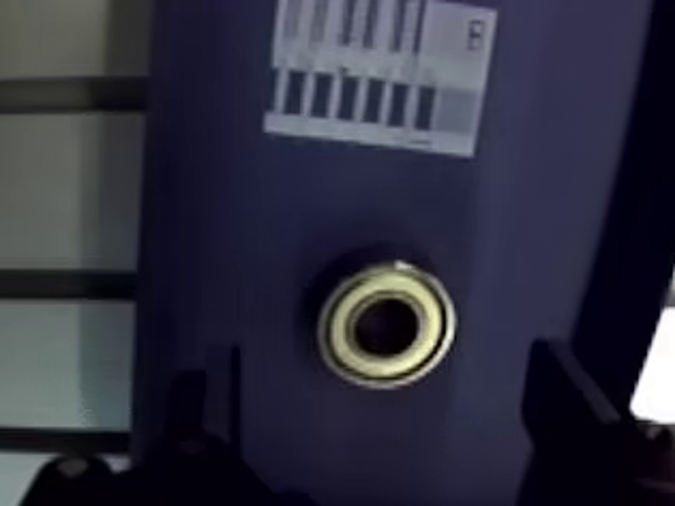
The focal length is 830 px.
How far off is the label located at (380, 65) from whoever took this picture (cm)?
18.5 centimetres.

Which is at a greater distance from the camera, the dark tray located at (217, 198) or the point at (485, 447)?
The point at (485, 447).

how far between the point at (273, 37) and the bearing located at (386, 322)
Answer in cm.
7.5 centimetres.

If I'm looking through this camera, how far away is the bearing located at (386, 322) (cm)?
20.5 centimetres.

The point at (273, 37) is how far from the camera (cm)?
17.9 centimetres.

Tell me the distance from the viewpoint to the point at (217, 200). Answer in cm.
19.2 centimetres.

